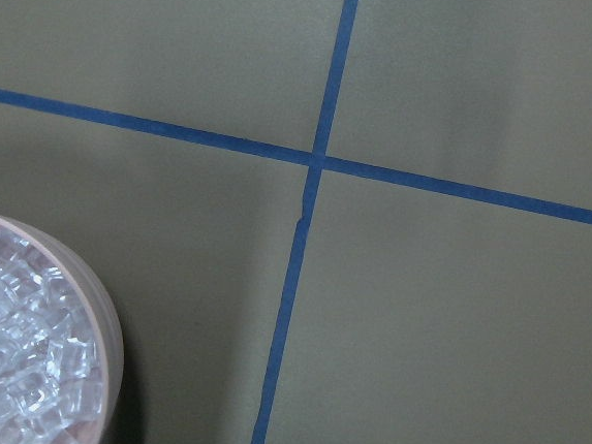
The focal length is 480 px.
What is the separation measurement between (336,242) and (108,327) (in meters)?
0.165

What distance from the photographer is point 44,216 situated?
1.201ft

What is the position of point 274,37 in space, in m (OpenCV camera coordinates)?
(-0.016, -0.135, 0.353)

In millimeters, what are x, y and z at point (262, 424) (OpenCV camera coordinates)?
(-25, 155, 363)

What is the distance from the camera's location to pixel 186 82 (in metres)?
0.358

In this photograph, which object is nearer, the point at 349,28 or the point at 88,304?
the point at 88,304

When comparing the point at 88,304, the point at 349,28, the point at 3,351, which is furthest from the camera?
the point at 349,28

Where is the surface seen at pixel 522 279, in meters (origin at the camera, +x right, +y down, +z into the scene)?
(0.168, 0.043, 0.350)

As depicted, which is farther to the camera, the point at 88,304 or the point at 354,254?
the point at 354,254

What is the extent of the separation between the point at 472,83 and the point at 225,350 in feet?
0.886

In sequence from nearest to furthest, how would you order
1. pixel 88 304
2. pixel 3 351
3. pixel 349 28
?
1. pixel 88 304
2. pixel 3 351
3. pixel 349 28

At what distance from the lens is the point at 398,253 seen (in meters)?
0.354

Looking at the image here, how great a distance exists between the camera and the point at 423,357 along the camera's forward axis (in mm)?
355

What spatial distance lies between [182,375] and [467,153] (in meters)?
0.271

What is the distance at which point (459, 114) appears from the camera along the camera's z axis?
348 mm

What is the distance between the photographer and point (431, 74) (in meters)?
0.348

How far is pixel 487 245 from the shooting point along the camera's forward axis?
35.0 cm

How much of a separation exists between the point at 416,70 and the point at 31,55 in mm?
286

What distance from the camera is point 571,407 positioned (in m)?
0.351

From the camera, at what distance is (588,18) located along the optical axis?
34.1 centimetres

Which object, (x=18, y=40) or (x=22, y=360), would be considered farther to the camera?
(x=18, y=40)

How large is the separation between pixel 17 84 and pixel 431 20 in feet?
1.018

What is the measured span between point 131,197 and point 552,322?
12.91 inches
